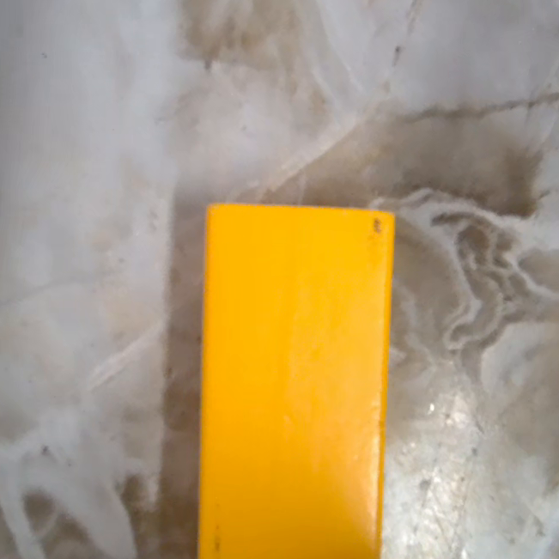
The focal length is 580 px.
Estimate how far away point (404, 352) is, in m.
0.108
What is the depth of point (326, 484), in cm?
9.2
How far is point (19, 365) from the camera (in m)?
0.100
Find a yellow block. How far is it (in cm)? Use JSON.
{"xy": [294, 343], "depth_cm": 9.0}
